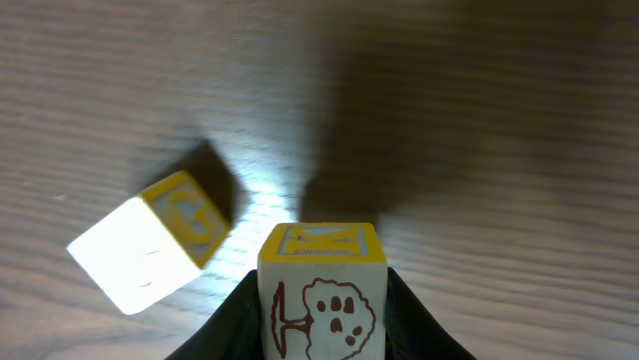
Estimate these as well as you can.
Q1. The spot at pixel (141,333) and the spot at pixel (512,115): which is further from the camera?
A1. spot at pixel (141,333)

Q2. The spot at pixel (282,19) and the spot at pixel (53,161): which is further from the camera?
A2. spot at pixel (53,161)

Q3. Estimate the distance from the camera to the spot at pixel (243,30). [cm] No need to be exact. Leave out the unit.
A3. 10

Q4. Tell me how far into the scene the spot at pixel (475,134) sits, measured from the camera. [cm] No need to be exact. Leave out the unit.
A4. 11

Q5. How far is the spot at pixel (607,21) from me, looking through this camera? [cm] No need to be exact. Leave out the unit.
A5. 9

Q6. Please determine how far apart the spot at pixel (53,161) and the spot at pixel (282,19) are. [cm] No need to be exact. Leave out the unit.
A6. 10

